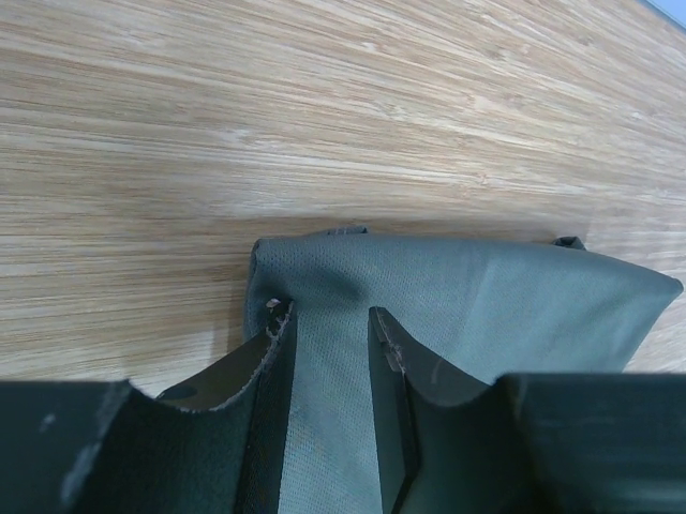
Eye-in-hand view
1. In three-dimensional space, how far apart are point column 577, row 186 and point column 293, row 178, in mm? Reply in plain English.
Point column 577, row 186 and point column 293, row 178 sit about 190mm from each other.
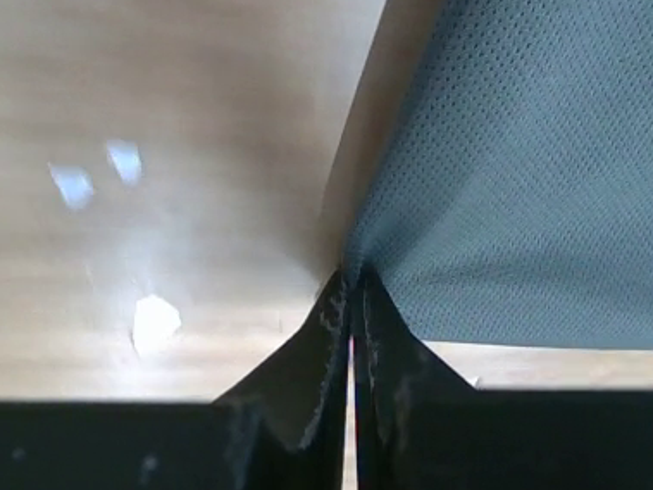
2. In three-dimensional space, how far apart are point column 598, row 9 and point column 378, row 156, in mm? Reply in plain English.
Point column 598, row 9 and point column 378, row 156 sit about 47mm from each other.
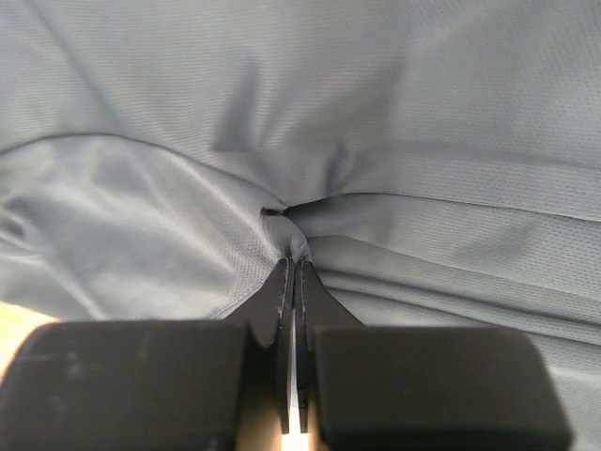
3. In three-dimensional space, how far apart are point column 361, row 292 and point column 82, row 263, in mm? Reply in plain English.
Point column 361, row 292 and point column 82, row 263 sit about 153mm from each other.
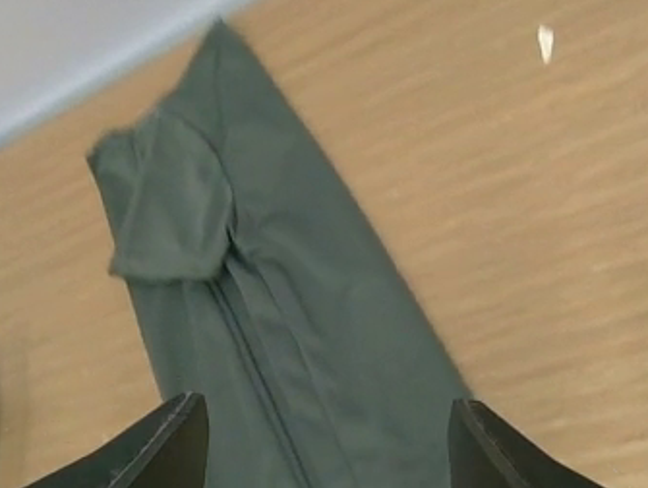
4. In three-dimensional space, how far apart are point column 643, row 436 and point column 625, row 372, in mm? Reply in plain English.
Point column 643, row 436 and point column 625, row 372 sit about 39mm from each other.
